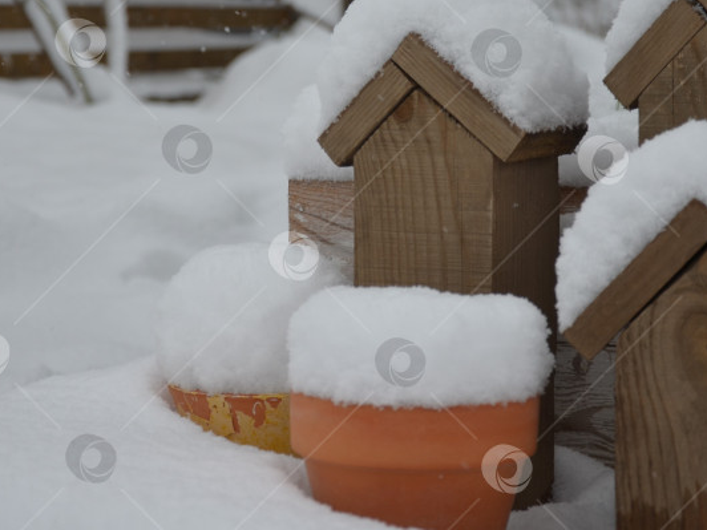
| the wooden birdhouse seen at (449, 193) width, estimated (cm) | 15.1 |
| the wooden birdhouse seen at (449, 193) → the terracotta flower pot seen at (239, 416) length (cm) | 21.7 |
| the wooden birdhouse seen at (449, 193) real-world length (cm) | 27.1 |
